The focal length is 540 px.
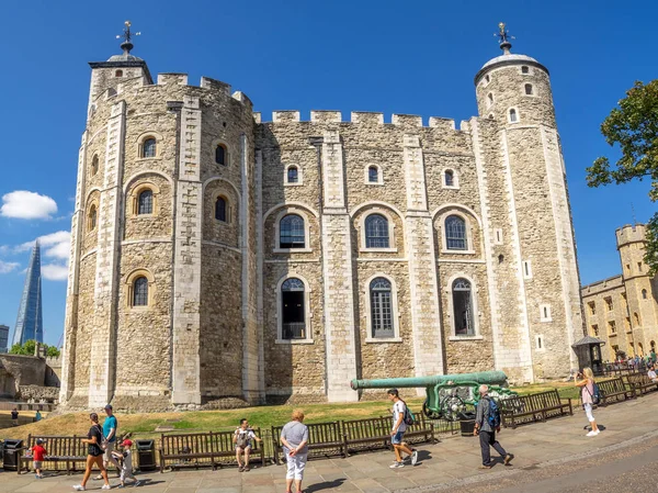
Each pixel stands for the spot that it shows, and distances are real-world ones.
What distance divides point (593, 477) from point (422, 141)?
23.3m

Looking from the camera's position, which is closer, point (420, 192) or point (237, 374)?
point (237, 374)

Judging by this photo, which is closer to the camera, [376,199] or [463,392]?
[463,392]

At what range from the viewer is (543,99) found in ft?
102

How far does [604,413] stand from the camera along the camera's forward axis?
15.1 m

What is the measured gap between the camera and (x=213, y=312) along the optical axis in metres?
22.8

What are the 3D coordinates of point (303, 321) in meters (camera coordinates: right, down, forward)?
(-1.25, 3.62, 26.39)

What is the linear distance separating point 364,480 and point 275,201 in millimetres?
19082

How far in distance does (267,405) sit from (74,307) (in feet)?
32.3

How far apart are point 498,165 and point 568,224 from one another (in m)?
4.94

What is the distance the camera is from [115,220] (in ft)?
75.9

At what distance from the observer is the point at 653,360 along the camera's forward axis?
30.4 meters

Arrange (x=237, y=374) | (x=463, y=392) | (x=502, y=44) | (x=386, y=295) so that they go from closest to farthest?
1. (x=463, y=392)
2. (x=237, y=374)
3. (x=386, y=295)
4. (x=502, y=44)

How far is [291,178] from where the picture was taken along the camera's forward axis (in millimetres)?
28125

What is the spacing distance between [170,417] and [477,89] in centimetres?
2567

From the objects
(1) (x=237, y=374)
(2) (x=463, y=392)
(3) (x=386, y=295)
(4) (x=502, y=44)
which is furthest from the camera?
(4) (x=502, y=44)

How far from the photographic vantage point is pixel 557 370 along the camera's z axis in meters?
26.8

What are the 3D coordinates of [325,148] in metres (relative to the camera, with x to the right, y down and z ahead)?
(-0.20, -5.09, 28.31)

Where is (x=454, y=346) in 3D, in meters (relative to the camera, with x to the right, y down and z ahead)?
(6.31, 5.01, 27.30)

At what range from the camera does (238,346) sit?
77.3ft

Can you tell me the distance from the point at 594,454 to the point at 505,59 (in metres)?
26.1

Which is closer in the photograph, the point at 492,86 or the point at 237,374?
the point at 237,374

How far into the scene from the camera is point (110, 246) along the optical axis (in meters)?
22.8
